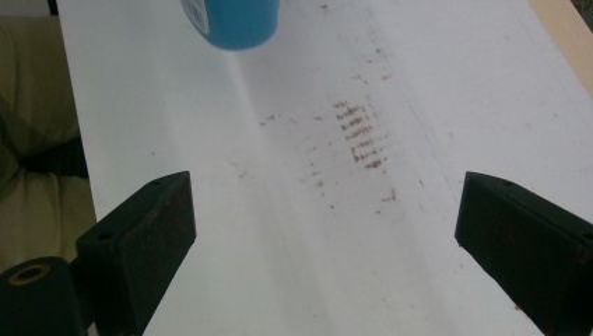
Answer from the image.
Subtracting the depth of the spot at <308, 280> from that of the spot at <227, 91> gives 3.9 centimeters.
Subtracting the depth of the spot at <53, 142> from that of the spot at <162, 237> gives -33.9 centimeters.
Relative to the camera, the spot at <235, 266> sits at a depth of 24.4 centimeters.
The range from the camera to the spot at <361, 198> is 27.0 centimeters.
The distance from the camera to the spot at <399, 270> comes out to 25.6 centimeters.
